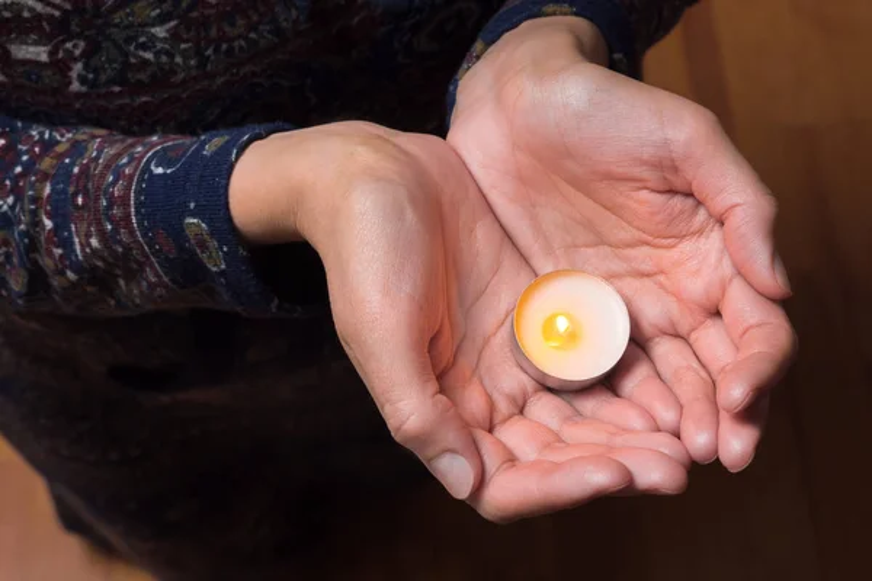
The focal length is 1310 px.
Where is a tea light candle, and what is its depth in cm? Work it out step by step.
Position in the image: (570, 328)
Opposite edges: (547, 385), (592, 275)
Size in the image = √((592 − 547)² + (385 − 275)²) = 119 px
Real size ≈ 3.8 cm
Depth = focal length × real size ÷ size in the image = 1310 × 3.8 ÷ 119 = 41.8 cm
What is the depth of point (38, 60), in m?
0.395
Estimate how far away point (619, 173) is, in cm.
40.8
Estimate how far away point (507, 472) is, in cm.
35.8
